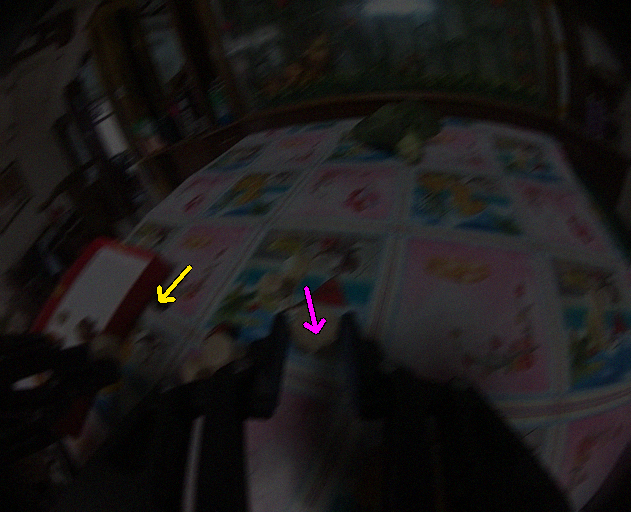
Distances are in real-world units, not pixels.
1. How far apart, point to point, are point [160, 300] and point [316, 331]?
18.3 cm.
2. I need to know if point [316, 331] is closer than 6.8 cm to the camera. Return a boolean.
False
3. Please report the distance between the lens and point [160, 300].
20.7 cm.
